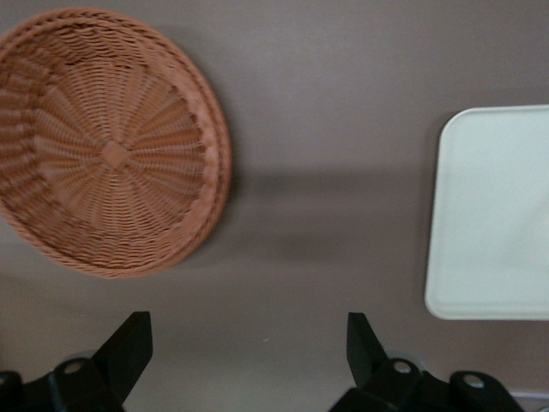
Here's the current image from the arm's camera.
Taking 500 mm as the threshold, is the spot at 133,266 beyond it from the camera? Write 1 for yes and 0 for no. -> 0
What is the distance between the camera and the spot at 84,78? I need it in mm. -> It's 385 mm away.
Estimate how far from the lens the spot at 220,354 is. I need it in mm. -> Maybe 493 mm.
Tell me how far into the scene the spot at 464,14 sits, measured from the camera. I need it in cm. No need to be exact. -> The spot at 464,14 sits about 35 cm away.
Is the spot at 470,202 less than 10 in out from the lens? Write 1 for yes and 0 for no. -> 0
